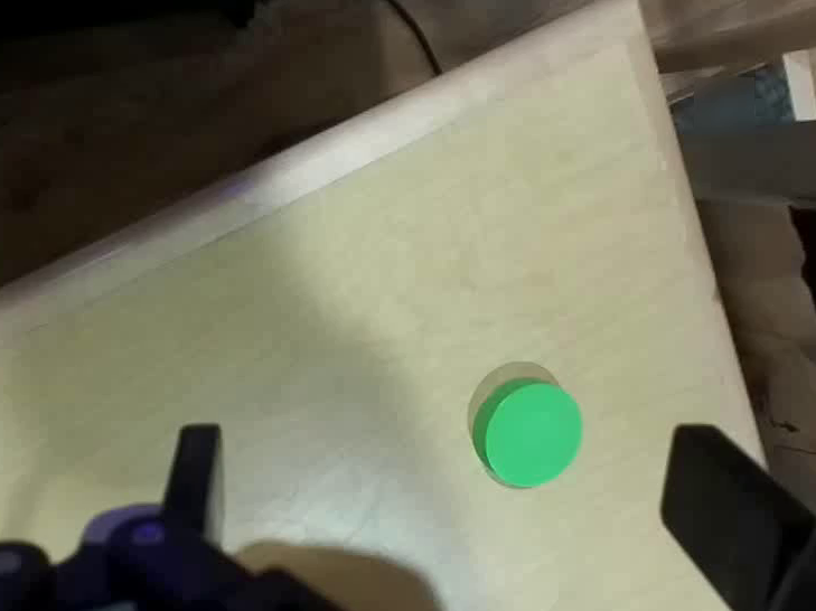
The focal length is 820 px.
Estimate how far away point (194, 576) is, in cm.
10.6
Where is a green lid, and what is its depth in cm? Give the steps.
Position in the image: (533, 434)
Opposite edges: (491, 469), (567, 393)
Size in pixels = √((567 − 491)² + (469 − 393)²) = 107 px
True size ≈ 6.9 cm
Depth = focal length × true size / size in pixels = 820 × 6.9 / 107 = 52.9 cm
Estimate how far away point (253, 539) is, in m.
0.513
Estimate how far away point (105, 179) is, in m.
1.185
